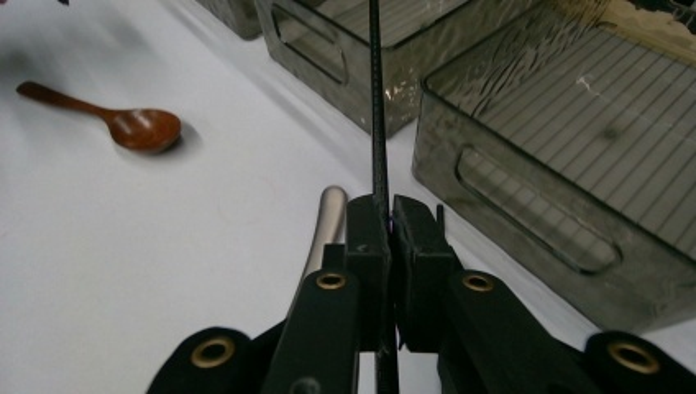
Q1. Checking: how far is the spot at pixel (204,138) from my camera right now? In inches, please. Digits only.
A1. 10.8

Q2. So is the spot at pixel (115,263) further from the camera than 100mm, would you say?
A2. yes

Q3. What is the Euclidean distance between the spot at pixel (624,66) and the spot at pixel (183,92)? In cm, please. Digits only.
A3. 36.8

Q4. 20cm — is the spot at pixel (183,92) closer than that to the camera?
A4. no

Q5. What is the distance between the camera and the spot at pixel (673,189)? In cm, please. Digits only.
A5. 22.4

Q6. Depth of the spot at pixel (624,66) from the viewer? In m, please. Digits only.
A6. 0.289

